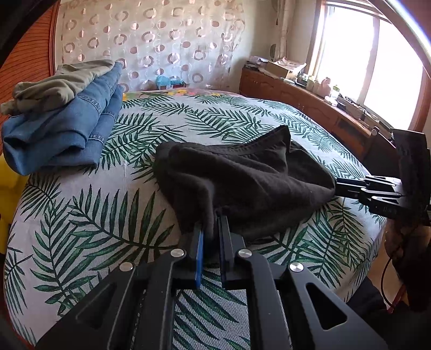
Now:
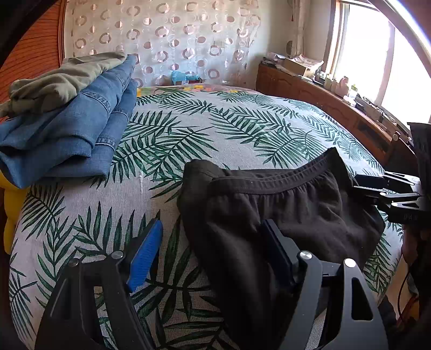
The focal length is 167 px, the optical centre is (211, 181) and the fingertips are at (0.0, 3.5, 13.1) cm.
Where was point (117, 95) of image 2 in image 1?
[106, 99]
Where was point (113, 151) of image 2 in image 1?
[102, 145]
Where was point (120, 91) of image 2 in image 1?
[109, 96]
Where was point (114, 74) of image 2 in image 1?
[104, 80]
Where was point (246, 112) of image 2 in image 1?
[219, 112]
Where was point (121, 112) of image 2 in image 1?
[109, 114]
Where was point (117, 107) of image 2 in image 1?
[105, 110]
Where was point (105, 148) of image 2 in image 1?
[96, 143]
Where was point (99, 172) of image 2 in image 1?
[91, 162]
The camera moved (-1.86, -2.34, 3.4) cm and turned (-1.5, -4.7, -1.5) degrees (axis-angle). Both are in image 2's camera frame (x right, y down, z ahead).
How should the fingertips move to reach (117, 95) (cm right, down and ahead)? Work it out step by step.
In image 1: (106, 99)
Lens distortion: too large to triangulate
Depth by eye ≈ 18.4 cm
Right of the camera ≈ -13.1 cm
Down from the camera ≈ -12.0 cm
Offset = (right, down, depth) − fingertips = (-13.1, -12.0, 18.4) − (0.0, 3.5, 13.1) = (-13.1, -15.5, 5.3) cm
Would closing now pinch that exact spot? no
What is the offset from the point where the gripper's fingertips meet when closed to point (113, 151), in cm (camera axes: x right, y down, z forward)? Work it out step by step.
In image 1: (102, 145)
Lens distortion: too large to triangulate
Depth by eye ≈ 17.2 cm
Right of the camera ≈ -11.6 cm
Down from the camera ≈ -3.5 cm
Offset = (right, down, depth) − fingertips = (-11.6, -3.5, 17.2) − (0.0, 3.5, 13.1) = (-11.6, -7.0, 4.1) cm
Would closing now pinch that exact spot? no
